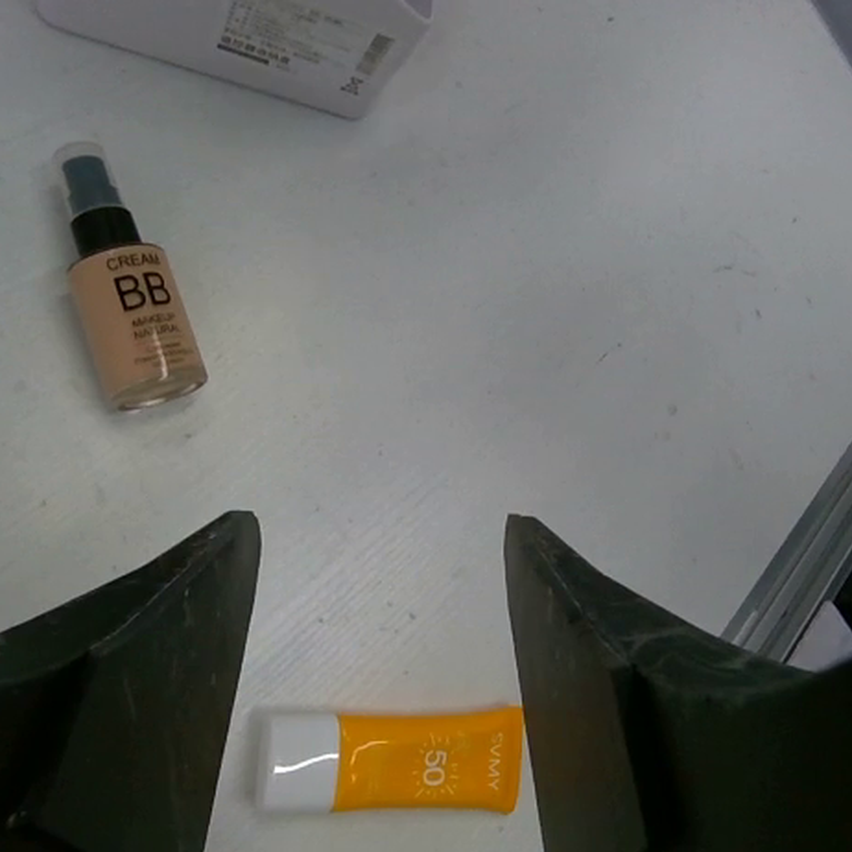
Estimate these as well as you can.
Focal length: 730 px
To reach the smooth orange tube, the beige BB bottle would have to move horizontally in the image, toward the right.
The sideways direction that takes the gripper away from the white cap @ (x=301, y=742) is right.
